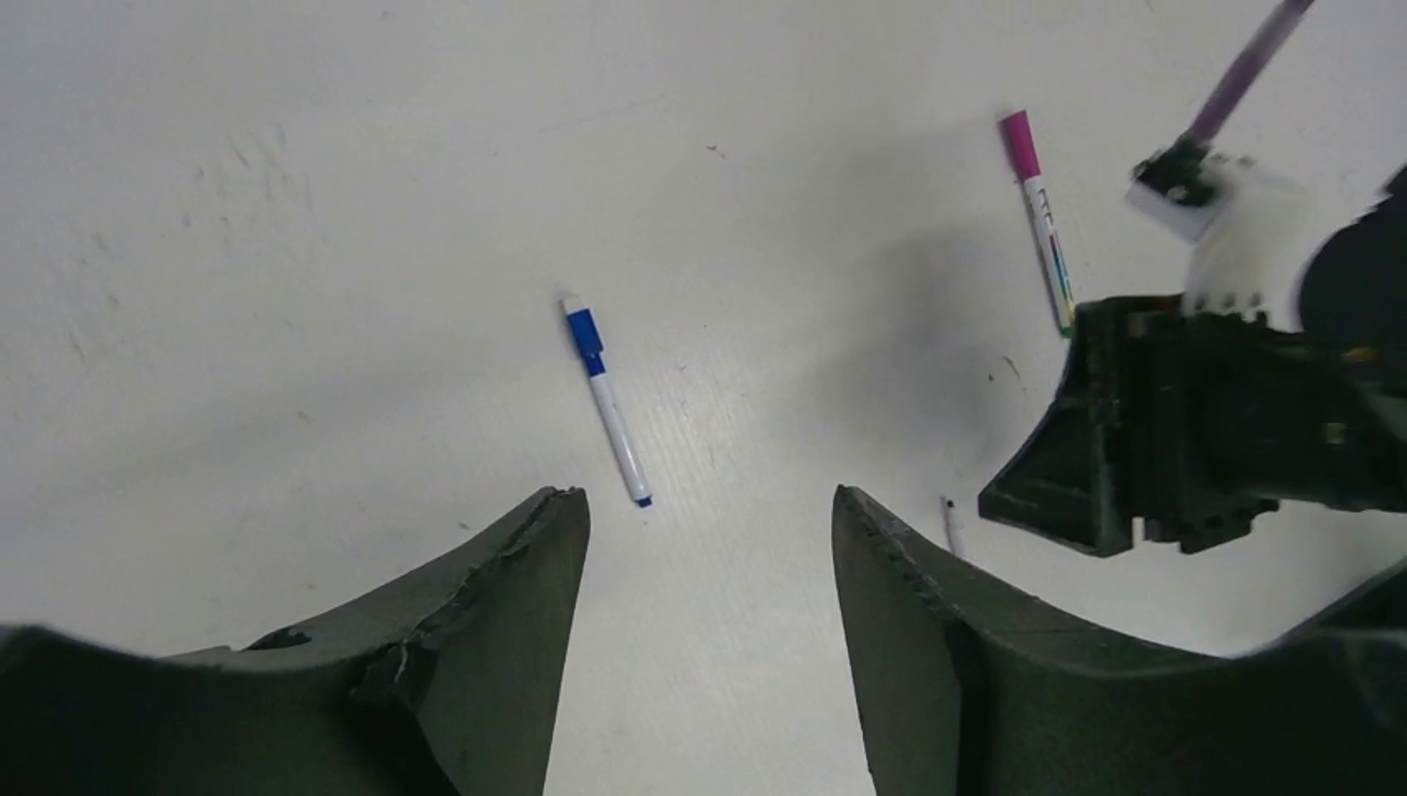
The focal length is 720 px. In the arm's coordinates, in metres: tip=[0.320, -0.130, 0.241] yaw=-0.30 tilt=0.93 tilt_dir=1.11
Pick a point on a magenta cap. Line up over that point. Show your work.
Magenta cap: pixel (1012, 125)
Going straight down, the gripper lands at: (619, 457)
Offset right in the picture ≈ 0.231 m
Offset up in the picture ≈ 0.198 m
Picture right, in the arm's axes = (cos(yaw), sin(yaw)) = (cos(-0.30), sin(-0.30)) = (0.955, -0.296)
Picture up, in the arm's axes = (-sin(yaw), cos(yaw)) = (0.296, 0.955)
Move = offset right × picture right + offset up × picture up = 0.231 × (0.955, -0.296) + 0.198 × (0.296, 0.955) = (0.279, 0.121) m
New position = tip + move = (0.320, -0.130) + (0.279, 0.121) = (0.599, -0.009) m
Distance to move = √(0.279² + 0.121²) = 0.304 m
Lined up before the move (within 0.02 m)? 0.304 ≥ 0.02, so no
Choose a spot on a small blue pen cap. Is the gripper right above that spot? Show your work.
Small blue pen cap: pixel (578, 315)
Going straight down, the gripper lands at: (619, 457)
Offset right in the picture ≈ -0.022 m
Offset up in the picture ≈ 0.071 m
Picture right, in the arm's axes = (cos(yaw), sin(yaw)) = (cos(-0.30), sin(-0.30)) = (0.955, -0.296)
Picture up, in the arm's axes = (-sin(yaw), cos(yaw)) = (0.296, 0.955)
Move = offset right × picture right + offset up × picture up = -0.022 × (0.955, -0.296) + 0.071 × (0.296, 0.955) = (0.000, 0.074) m
New position = tip + move = (0.320, -0.130) + (0.000, 0.074) = (0.320, -0.056) m
Distance to move = √(0.000² + 0.074²) = 0.074 m
Lined up (within 0.02 m)? 0.074 ≥ 0.02, so no
